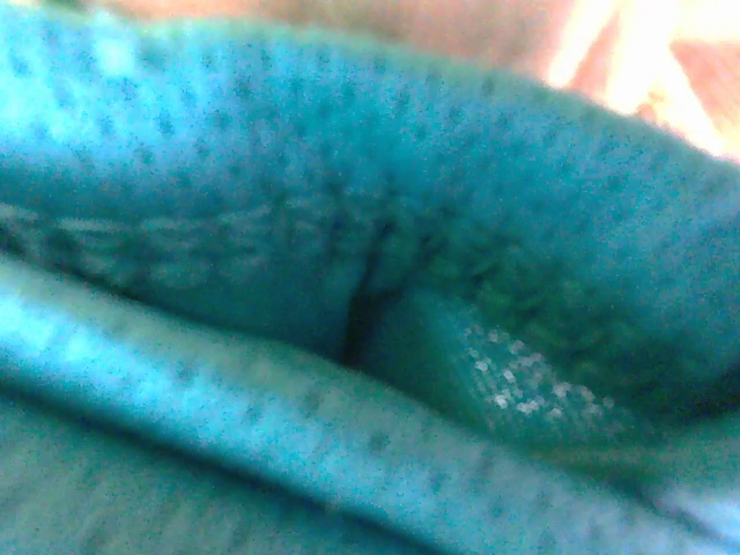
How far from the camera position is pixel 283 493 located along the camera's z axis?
0.033 m

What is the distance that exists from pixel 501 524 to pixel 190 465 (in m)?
0.022

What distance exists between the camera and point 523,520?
3.0 cm

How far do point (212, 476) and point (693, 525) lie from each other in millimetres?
33

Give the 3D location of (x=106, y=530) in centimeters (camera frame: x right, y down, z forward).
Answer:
(-1.8, 1.7, 3.0)

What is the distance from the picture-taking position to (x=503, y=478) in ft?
0.103

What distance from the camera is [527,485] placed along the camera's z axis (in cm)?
3.1

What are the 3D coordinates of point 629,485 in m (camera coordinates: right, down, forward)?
(0.018, 0.014, 0.031)

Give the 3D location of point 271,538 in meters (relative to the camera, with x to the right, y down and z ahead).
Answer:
(-0.007, 0.017, 0.030)

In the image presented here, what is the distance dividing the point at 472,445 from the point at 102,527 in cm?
2.6

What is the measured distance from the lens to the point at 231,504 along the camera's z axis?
1.20 inches

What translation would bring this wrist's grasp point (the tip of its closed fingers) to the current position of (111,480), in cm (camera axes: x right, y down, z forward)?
(-2.0, -0.5, -11.7)

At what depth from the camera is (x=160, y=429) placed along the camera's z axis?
0.115 feet

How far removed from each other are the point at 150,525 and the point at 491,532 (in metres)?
0.023

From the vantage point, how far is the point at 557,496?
3.0cm

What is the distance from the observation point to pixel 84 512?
3.0 cm

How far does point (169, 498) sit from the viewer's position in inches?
1.22

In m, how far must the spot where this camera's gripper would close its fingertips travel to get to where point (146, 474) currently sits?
0.119
